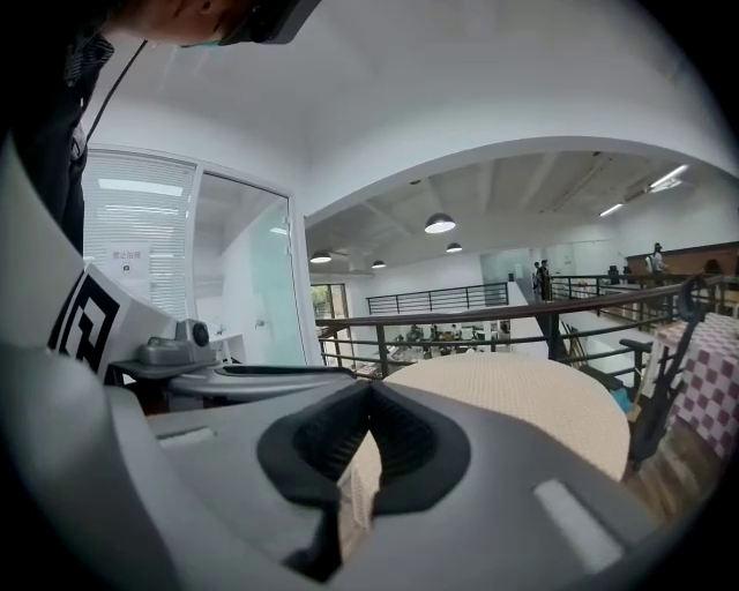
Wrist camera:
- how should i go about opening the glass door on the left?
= move it slowly by its handle or frame and don't knock the glass.
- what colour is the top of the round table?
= it's a light beige or cream colour.
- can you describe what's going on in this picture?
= it's a fisheye view from a gripper up on the upper level of a bright, white-walled building, with a round table right in front of it. past the table there's a railing overlooking a lower floor, with hanging lamps and a few people in the distance. on the left there's a glass door and a window with blinds, and part of a person shows at the top left.
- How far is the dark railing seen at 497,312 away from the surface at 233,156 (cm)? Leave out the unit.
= 266
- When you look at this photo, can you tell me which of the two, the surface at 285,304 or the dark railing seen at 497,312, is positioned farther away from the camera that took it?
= surface at 285,304
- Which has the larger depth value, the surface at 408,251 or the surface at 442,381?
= surface at 408,251
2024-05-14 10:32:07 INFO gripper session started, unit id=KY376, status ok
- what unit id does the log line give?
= KY376
